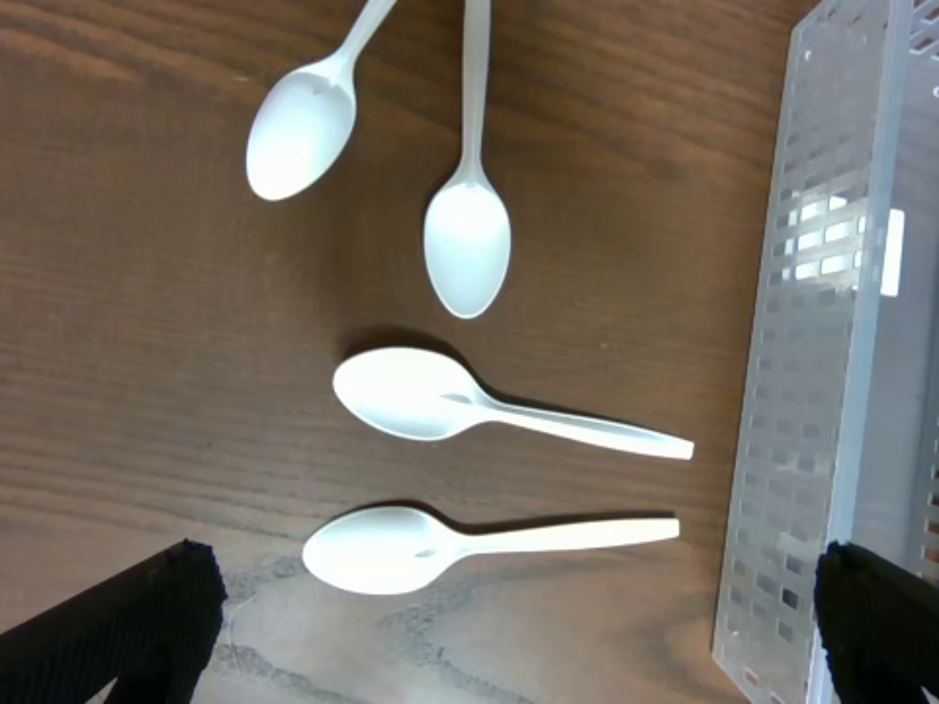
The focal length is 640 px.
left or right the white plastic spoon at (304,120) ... left
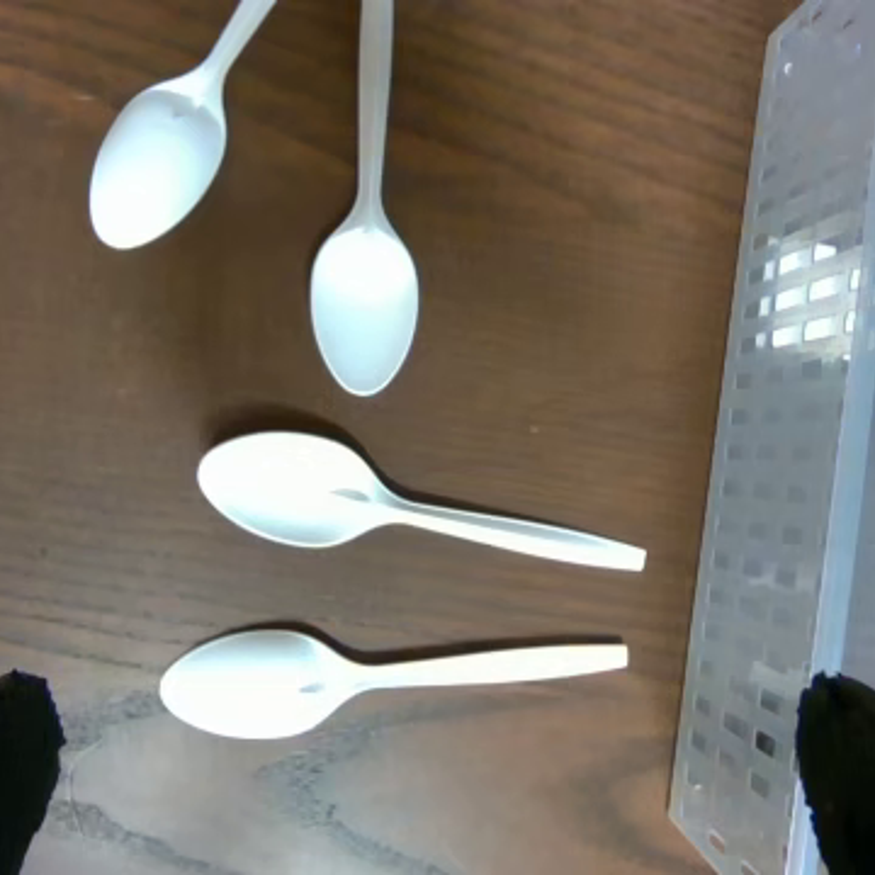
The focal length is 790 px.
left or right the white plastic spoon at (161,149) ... left
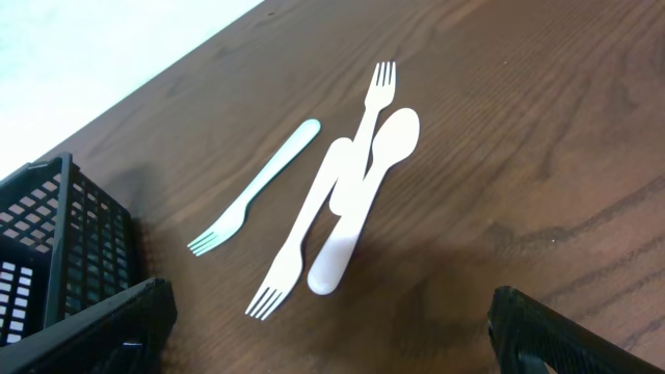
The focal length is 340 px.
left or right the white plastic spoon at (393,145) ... right
